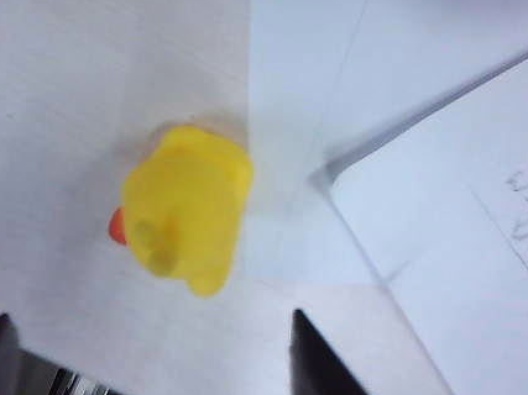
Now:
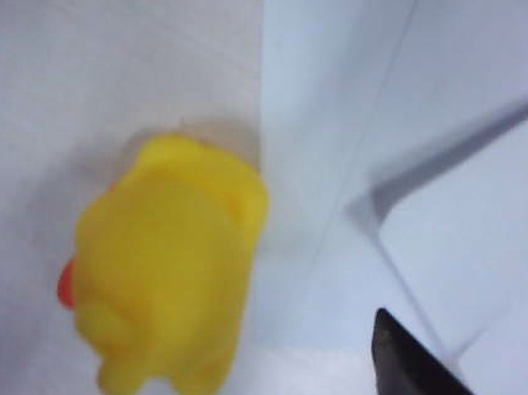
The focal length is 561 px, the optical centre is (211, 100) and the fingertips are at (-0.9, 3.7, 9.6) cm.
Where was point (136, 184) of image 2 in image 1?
[162, 156]
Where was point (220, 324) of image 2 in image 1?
[221, 243]
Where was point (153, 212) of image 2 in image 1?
[177, 173]
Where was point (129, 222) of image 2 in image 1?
[160, 179]
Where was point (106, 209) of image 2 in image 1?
[144, 172]
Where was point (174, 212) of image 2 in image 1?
[190, 172]
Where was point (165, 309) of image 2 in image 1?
[186, 230]
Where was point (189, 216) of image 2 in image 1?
[200, 175]
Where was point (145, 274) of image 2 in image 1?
[172, 210]
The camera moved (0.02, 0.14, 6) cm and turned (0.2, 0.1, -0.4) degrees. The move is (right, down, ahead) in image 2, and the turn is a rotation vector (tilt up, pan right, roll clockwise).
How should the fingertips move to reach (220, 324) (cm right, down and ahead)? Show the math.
Same point in image 1: (221, 243)
Lens distortion: small
Corrected for the turn = (221, 243) rotated by (-0.2, -0.1, 0.4) degrees = (219, 245)
Parallax in y = 245 - 324 = -79 px
Pixels from centre = 245 - 100 = 145 px
Depth = (focal length * move down - pixels from centre * move ahead) / parallax = (561 * 0.14 - 145 * 6) / (-79) = (78.54 - 870) / (-79) = -791.46 / (-79) = 10.0 cm
Right of the camera = (x - centre x) * depth / focal length = (220 - 211) * 10.0 / 561 = 0.2 cm
Down from the camera = (y - centre y) * depth / focal length = (324 - 100) * 10.0 / 561 = 4.0 cm
Offset = (right, down, depth) - fingertips = (0.2, 4.0, 10.0) - (-0.9, 3.7, 9.6) = (1.1, 0.3, 0.4) cm
Is that point where the fingertips would close? yes
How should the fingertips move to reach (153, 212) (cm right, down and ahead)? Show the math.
Same point in image 1: (177, 173)
Lens distortion: small
Corrected for the turn = (177, 173) rotated by (-0.2, -0.1, 0.4) degrees = (175, 175)
Parallax in y = 175 - 212 = -37 px
Pixels from centre = 175 - 100 = 75 px
Depth = (focal length * move down - pixels from centre * move ahead) / parallax = (561 * 0.14 - 75 * 6) / (-37) = (78.54 - 450) / (-37) = -371.46 / (-37) = 10.0 cm
Right of the camera = (x - centre x) * depth / focal length = (153 - 211) * 10.0 / 561 = -1.0 cm
Down from the camera = (y - centre y) * depth / focal length = (212 - 100) * 10.0 / 561 = 2.0 cm
Offset = (right, down, depth) - fingertips = (-1.0, 2.0, 10.0) - (-0.9, 3.7, 9.6) = (-0.1, -1.7, 0.4) cm
Is that point where the fingertips would close? maybe
